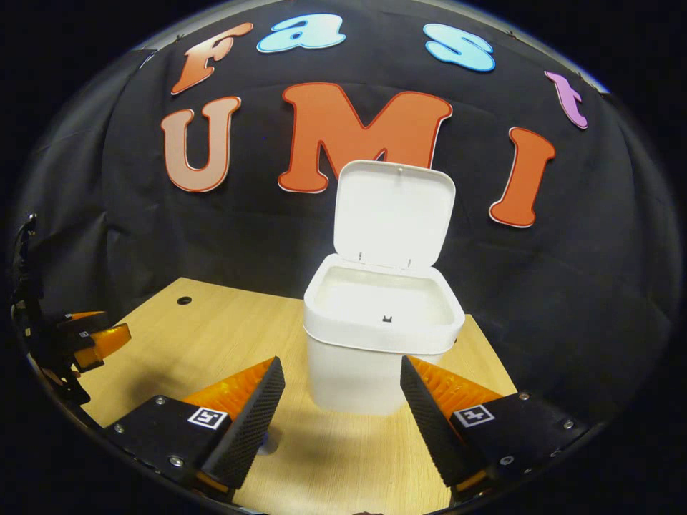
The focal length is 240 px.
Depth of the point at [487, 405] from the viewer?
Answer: approximately 6.2 cm
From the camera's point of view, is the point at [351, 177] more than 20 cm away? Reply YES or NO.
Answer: YES
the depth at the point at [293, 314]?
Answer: approximately 60.3 cm
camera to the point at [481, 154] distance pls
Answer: approximately 38.1 cm
